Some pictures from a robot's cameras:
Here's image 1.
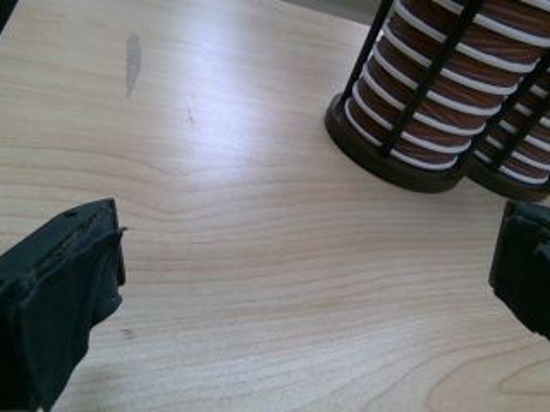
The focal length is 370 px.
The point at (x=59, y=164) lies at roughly 6.3 in from the camera.
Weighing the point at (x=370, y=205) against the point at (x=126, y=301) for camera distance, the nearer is the point at (x=126, y=301).
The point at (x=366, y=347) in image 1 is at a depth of 5.7 in.
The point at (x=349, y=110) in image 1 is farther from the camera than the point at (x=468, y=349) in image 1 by 3.6 in.
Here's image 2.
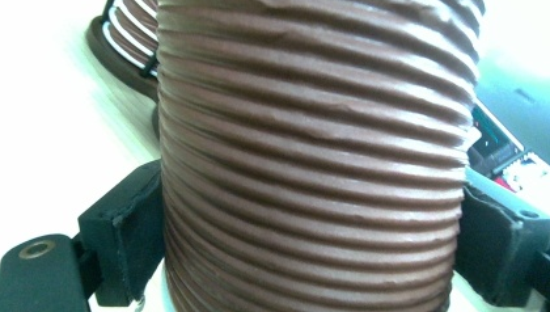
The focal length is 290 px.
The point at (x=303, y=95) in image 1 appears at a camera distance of 11.5 in.
